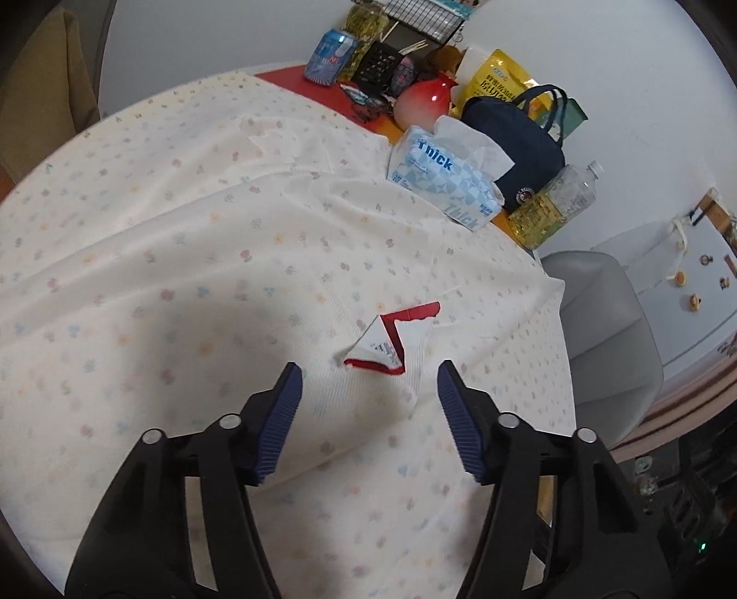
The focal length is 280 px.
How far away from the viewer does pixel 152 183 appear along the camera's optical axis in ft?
0.451

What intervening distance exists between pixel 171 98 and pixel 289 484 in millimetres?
371

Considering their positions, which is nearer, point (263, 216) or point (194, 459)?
point (194, 459)

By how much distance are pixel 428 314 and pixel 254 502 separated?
0.524 ft

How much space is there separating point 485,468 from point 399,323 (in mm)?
131

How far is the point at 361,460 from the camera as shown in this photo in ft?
0.458

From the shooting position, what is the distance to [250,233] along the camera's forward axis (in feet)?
0.548

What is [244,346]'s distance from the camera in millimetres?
139

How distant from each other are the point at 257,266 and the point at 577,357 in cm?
69.2

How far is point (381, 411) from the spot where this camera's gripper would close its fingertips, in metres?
0.038

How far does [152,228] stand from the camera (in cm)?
12.1

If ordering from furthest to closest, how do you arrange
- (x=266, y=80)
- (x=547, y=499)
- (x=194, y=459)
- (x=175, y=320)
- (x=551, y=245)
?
(x=551, y=245), (x=266, y=80), (x=547, y=499), (x=175, y=320), (x=194, y=459)

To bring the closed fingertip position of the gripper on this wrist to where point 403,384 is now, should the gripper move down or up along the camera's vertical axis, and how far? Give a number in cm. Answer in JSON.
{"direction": "down", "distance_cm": 2.1}

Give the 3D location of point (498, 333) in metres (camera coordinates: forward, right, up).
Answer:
(0.251, 0.125, -0.036)

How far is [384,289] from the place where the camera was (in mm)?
215

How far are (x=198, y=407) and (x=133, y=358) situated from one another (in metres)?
0.042

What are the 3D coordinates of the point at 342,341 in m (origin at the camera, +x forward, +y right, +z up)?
(0.173, -0.016, -0.028)

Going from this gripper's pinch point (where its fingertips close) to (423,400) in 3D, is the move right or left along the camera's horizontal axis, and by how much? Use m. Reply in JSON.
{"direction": "right", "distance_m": 0.037}

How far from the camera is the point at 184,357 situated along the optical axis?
0.386ft

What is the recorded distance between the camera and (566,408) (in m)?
0.291

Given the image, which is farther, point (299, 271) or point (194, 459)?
point (299, 271)

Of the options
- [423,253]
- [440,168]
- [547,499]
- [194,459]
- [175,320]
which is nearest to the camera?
[194,459]

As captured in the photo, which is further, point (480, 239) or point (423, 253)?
point (480, 239)

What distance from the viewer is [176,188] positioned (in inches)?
5.89

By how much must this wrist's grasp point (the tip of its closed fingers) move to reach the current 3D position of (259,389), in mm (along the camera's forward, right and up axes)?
(1, -55, -13)

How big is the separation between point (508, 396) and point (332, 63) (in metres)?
0.553

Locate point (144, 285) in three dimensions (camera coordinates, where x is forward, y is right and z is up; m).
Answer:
(0.119, -0.122, 0.005)
